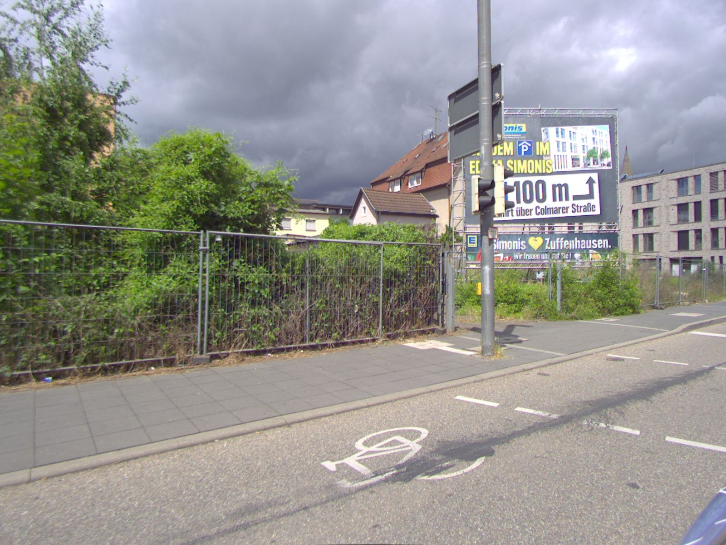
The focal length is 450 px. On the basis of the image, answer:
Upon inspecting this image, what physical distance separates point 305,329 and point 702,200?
213 feet

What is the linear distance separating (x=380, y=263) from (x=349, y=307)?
1.23 meters

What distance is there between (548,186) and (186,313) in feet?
47.7

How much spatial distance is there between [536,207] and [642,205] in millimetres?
55501

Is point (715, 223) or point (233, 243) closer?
point (233, 243)

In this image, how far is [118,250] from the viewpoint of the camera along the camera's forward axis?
758 centimetres

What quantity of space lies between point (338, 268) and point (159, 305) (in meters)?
3.15

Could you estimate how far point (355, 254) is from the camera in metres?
8.87

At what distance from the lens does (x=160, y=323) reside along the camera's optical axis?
23.0 feet

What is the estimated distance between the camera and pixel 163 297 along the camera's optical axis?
6777 mm

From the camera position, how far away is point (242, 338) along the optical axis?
7.39m

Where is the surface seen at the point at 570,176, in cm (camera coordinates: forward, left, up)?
(1706, -793, 352)

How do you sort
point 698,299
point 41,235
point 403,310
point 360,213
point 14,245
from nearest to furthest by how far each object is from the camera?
point 14,245
point 41,235
point 403,310
point 698,299
point 360,213

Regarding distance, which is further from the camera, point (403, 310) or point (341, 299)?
point (403, 310)

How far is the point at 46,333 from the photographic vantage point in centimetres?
590

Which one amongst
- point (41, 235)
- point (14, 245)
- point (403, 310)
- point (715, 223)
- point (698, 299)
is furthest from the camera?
point (715, 223)

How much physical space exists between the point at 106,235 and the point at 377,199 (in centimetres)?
2269

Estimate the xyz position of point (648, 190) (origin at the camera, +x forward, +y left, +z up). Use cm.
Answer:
(6104, -3923, 1078)

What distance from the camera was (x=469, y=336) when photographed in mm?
9551

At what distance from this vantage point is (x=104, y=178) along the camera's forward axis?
26.1ft

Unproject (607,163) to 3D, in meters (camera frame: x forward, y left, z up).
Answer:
(17.21, -9.47, 4.07)

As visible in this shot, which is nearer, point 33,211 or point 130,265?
point 33,211

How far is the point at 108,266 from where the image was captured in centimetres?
843
